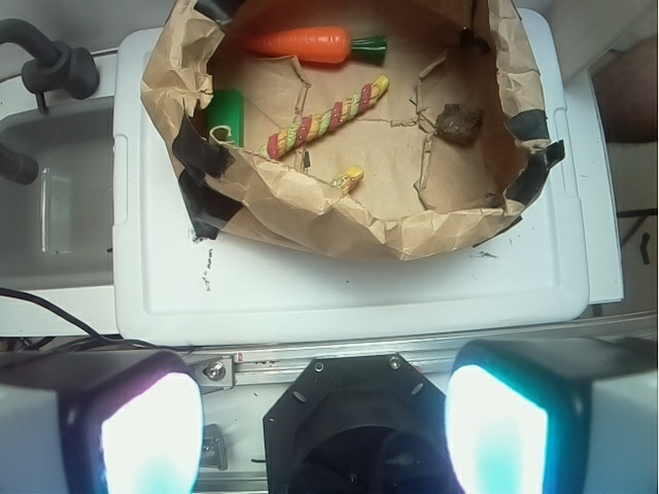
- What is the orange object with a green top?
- A carrot, possibly a toy one
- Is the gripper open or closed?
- It is open
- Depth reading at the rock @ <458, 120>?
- 27.3 centimetres
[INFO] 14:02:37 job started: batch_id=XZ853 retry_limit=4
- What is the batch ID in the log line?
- XZ853
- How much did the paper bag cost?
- I can't tell the bag's price from the photo.
